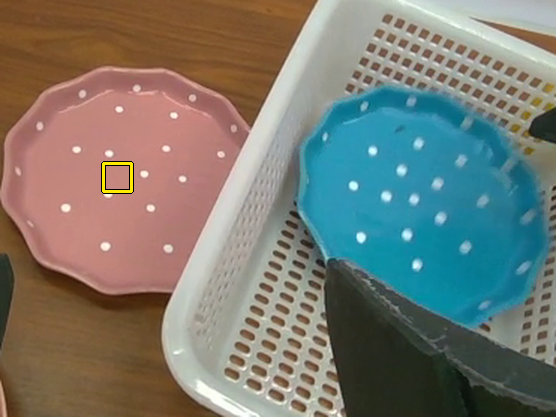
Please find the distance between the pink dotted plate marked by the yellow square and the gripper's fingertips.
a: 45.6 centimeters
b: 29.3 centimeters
b
